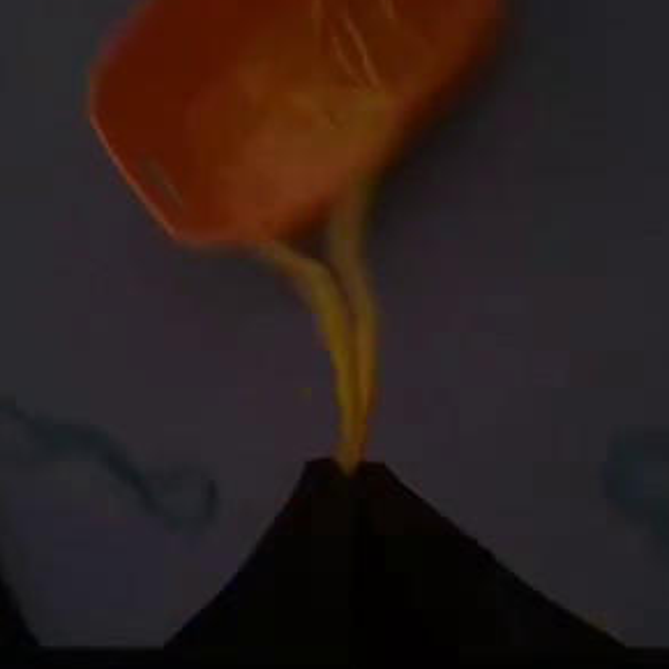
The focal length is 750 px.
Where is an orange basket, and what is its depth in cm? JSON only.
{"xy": [287, 58], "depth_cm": 31.0}
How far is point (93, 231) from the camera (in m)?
0.374
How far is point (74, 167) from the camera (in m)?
0.382
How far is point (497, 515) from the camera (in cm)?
27.6
